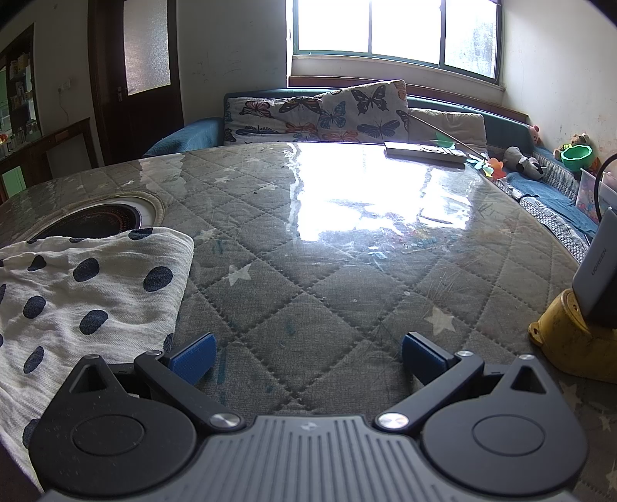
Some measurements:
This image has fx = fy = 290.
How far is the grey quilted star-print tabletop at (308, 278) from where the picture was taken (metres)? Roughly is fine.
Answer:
Close to 0.22 metres.
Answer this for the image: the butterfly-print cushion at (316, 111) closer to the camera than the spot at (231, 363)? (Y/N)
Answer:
N
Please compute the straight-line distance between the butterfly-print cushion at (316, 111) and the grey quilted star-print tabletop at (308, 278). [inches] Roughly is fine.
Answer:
63 inches or so.
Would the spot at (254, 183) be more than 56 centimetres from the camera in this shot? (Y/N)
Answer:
N
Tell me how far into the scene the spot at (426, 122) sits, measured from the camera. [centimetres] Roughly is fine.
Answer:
It's about 152 centimetres away.
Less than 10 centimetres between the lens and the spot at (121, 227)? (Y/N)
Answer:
N
